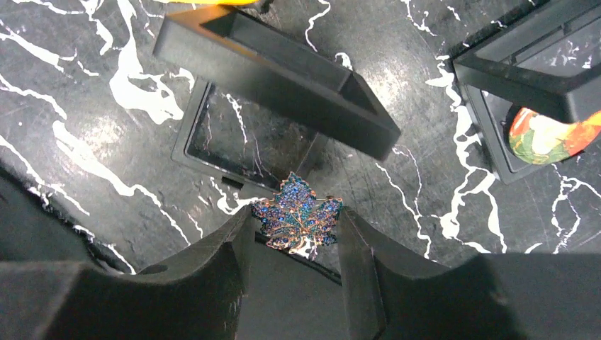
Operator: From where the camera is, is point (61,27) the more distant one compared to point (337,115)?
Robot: Yep
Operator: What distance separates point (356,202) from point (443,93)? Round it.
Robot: 0.08 metres
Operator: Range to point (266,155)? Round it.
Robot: 0.17 metres
